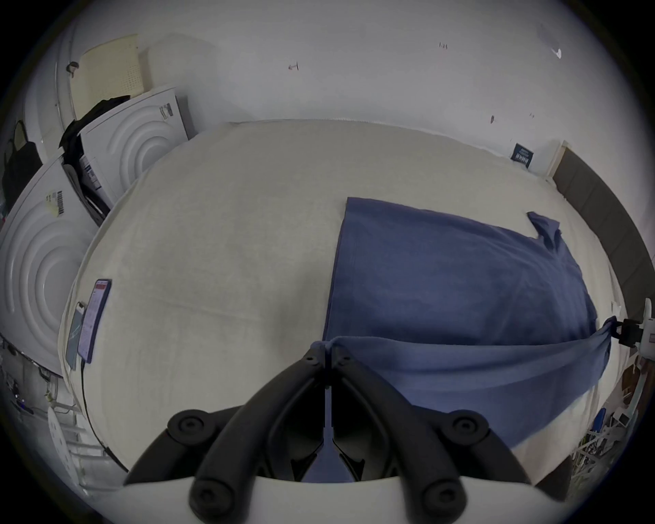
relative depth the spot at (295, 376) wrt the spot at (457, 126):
-0.56 m
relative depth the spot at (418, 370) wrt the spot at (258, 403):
0.09 m
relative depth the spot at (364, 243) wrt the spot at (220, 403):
0.09 m
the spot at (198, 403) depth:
0.13 m
